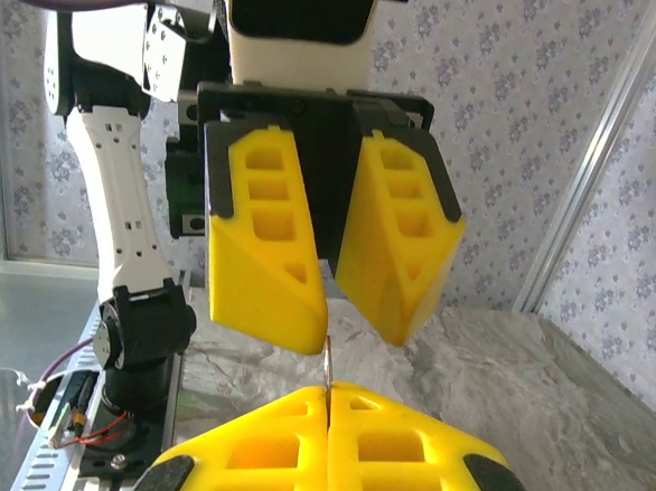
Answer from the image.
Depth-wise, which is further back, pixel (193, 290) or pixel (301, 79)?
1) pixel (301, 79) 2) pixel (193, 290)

2

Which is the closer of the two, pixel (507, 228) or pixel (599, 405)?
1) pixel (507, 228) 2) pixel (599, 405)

2

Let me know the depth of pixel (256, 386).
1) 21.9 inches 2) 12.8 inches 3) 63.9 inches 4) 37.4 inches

1

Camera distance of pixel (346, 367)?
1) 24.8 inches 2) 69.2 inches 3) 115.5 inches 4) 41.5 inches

1

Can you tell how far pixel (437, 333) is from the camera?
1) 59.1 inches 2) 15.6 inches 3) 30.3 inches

3

